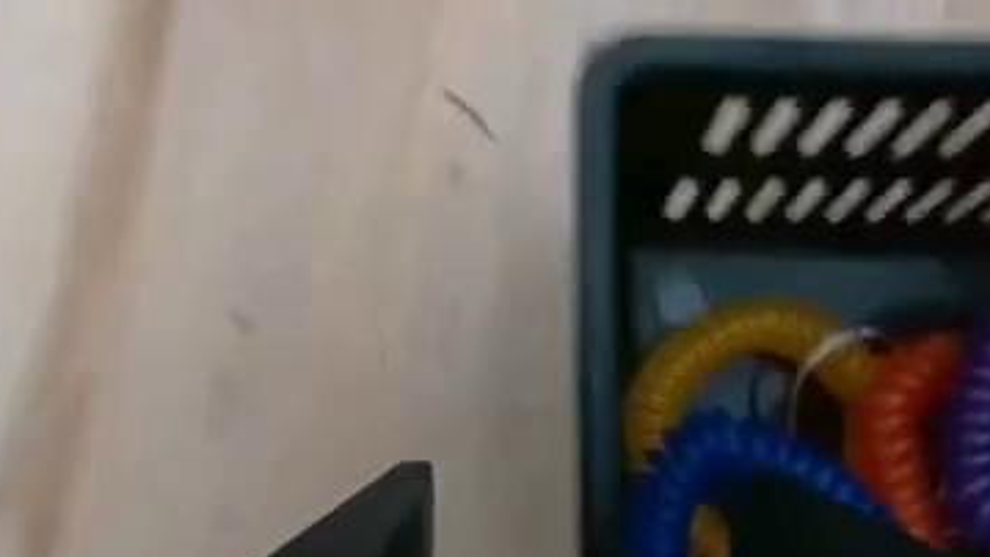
Sideways direction for the black basket located at column 803, row 164 to reach alignment with the gripper, in image terms: left.
Gripper direction (vertical, image) to get away from the black basket located at column 803, row 164: down.
